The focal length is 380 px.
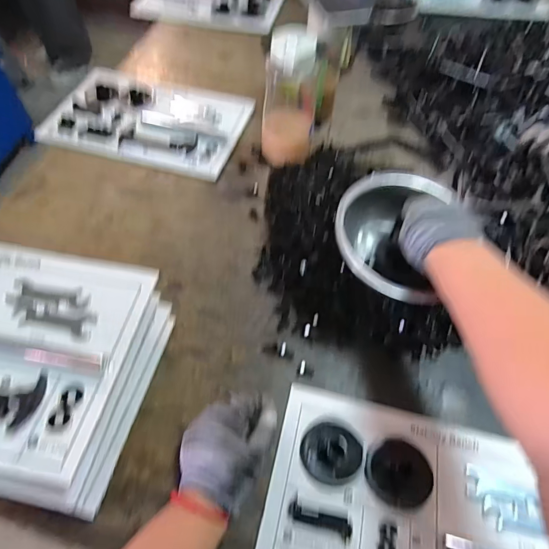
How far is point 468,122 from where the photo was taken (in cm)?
74.3

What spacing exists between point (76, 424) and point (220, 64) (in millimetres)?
818

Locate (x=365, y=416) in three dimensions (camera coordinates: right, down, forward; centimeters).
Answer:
(11.0, 17.2, 46.5)

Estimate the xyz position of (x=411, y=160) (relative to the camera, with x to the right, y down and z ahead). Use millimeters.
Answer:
(254, -212, 708)

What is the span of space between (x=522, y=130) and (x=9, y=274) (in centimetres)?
93.6

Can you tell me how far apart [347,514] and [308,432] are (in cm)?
8.9

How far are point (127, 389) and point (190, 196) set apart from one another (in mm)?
351

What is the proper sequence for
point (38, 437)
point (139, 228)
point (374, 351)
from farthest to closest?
point (139, 228) > point (374, 351) > point (38, 437)

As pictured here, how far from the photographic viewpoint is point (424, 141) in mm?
734

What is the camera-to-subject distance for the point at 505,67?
2.623 ft

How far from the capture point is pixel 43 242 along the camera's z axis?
0.578 meters

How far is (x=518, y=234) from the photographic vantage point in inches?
23.15

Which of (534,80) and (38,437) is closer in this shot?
(38,437)

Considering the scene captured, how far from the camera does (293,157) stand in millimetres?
683

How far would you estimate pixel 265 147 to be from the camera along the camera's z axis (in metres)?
0.682

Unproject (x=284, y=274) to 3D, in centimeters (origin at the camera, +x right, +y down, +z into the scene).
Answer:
(1.4, -0.1, 55.0)

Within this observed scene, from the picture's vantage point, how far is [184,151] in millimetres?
701

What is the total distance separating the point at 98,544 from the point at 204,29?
1.067 meters

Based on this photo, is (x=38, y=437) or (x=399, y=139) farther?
(x=399, y=139)

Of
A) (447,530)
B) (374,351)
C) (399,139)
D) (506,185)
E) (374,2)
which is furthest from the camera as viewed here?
(374,2)

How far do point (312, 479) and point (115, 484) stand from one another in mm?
219

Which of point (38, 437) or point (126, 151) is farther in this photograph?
point (126, 151)

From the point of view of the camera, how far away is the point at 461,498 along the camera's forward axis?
425 millimetres
